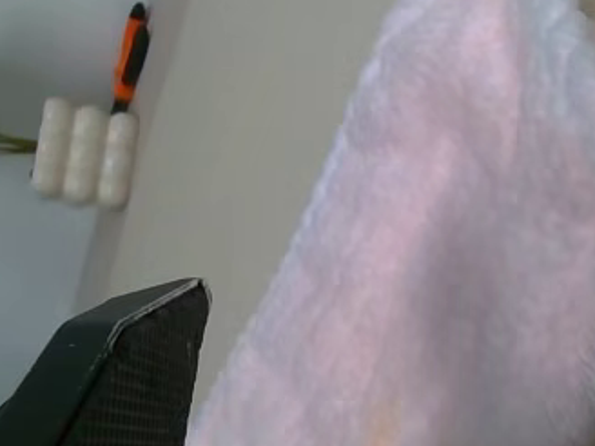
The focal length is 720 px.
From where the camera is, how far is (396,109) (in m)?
0.165

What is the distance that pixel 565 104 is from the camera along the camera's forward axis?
106 millimetres

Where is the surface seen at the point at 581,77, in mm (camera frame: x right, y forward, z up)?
(43, 104, 22)

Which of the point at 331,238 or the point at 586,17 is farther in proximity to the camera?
the point at 331,238

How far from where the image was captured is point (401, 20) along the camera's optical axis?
0.156m

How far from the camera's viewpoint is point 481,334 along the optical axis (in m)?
0.121

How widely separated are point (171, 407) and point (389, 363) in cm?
7.7

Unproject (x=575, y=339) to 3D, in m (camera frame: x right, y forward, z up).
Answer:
(0.041, 0.100, -0.017)

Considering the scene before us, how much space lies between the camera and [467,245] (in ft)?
0.430

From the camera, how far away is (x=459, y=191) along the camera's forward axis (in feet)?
0.450

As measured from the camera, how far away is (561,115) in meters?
0.107

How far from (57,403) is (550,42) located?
0.089 meters

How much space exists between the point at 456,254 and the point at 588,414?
4.4cm

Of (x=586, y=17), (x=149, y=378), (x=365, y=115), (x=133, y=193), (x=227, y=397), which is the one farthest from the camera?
(x=133, y=193)

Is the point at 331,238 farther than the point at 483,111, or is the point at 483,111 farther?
the point at 331,238

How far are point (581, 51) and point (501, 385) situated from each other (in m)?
0.054

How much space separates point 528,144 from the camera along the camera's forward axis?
4.51 inches

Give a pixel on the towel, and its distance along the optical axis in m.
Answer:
(456, 236), 0.136 m
